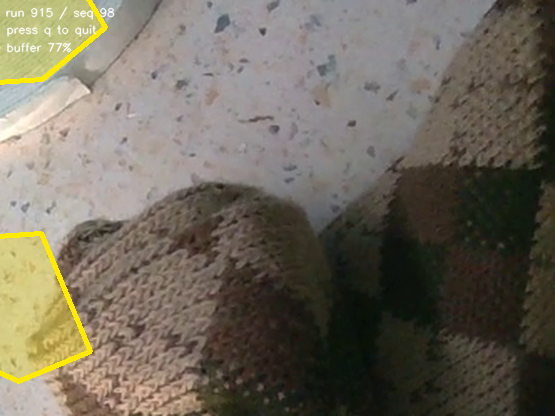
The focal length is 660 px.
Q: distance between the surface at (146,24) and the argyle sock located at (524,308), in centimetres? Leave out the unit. 10.6
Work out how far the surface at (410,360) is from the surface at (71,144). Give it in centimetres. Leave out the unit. 9.6
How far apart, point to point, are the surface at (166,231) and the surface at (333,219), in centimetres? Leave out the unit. 4.9
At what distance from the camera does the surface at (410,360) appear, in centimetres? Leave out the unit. 9.9
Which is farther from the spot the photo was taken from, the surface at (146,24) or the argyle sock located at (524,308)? surface at (146,24)
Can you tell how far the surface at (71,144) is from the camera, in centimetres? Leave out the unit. 15.4
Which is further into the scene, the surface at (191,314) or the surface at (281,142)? surface at (281,142)
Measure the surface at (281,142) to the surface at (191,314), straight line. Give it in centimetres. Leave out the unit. 6.3
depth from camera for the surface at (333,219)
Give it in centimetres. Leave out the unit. 12.8
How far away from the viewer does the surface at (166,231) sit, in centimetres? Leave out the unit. 8.7
